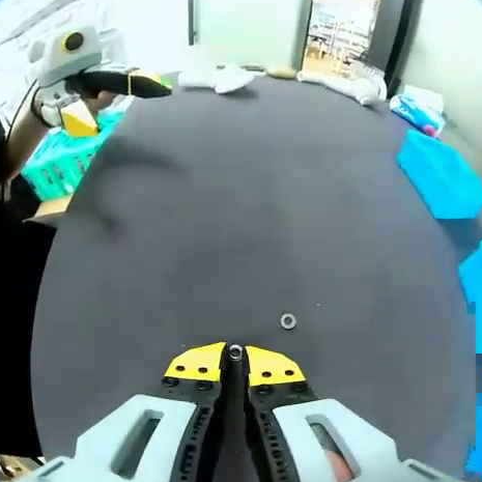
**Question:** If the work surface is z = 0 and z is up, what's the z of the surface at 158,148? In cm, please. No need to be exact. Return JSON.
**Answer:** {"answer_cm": 0}

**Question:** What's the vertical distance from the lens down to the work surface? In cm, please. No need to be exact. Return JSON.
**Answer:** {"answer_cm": 14}

